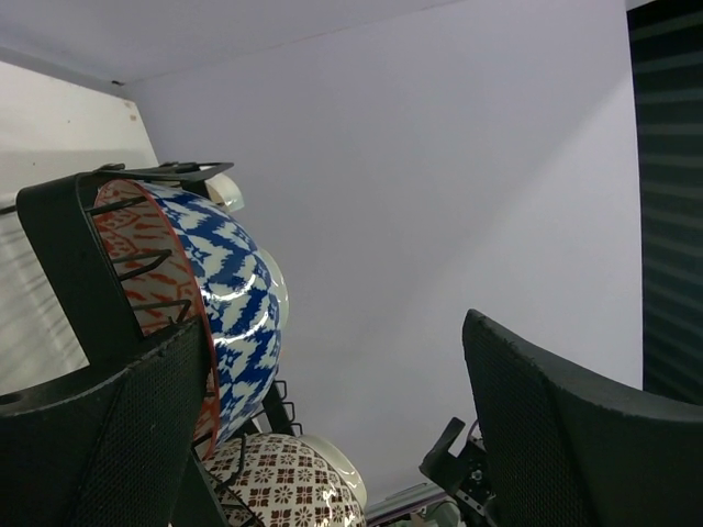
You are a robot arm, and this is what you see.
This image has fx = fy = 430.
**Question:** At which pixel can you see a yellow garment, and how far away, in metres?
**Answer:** I can't tell, because I don't see any yellow garment.

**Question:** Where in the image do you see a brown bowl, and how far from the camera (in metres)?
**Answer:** <286, 483>, 0.19 m

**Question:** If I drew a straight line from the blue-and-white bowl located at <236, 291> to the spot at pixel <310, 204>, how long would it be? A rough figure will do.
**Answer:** around 0.69 m

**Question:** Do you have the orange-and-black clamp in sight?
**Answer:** no

